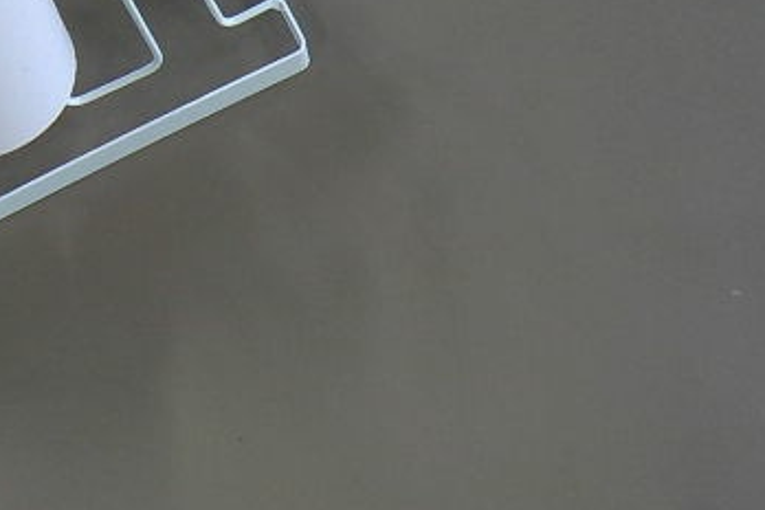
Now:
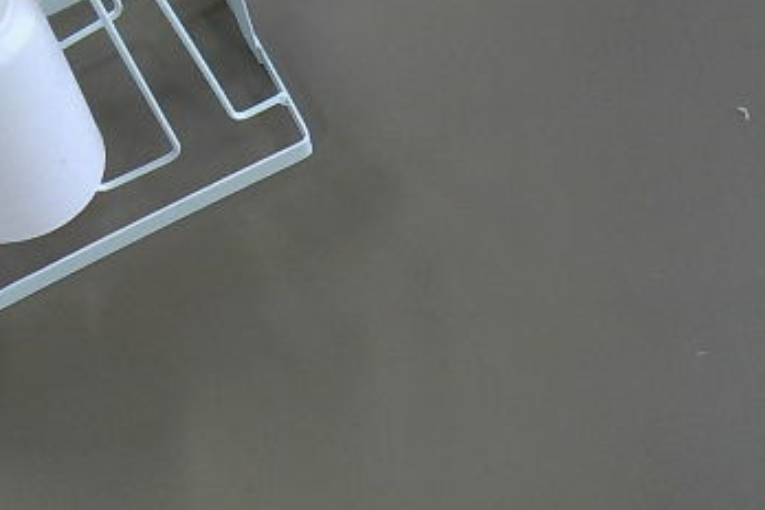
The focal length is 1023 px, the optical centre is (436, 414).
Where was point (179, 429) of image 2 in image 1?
[163, 373]
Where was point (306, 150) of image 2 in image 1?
[302, 62]
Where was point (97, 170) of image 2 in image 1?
[67, 81]
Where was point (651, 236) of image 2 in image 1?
[684, 162]
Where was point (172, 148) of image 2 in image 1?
[153, 58]
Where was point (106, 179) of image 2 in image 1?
[77, 92]
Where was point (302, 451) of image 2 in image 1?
[299, 398]
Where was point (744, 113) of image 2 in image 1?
out of view
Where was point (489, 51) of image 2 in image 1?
out of view
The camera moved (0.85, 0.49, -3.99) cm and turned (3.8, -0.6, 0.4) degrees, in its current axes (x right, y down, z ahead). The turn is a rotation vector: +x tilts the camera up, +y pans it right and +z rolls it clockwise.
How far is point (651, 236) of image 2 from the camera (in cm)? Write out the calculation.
Match in image 1: (684, 162)
Lens distortion: small
With the camera's turn undone = (684, 162) rotated by (-3.8, 0.6, -0.4) degrees = (690, 231)
Shift in x = 690 - 651 = 39 px
Pixels from centre = 690 - 436 = 254 px
Depth = (focal length × move right - pixels from centre × move ahead) / shift = (1023 × 0.85 - 254 × (-3.99)) / 39 = (869.55 - (-1013.46)) / 39 = 1883.01 / 39 = 48.3 cm
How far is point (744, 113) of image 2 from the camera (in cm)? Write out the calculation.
Match in image 1: out of view, so can't triangulate
Depth by eye ≈ 49.4 cm
